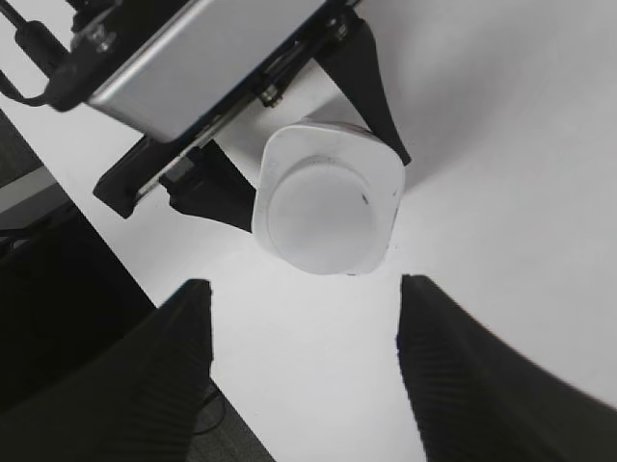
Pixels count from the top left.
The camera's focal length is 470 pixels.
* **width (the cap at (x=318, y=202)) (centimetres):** 5.9
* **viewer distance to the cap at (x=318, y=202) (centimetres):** 16.9
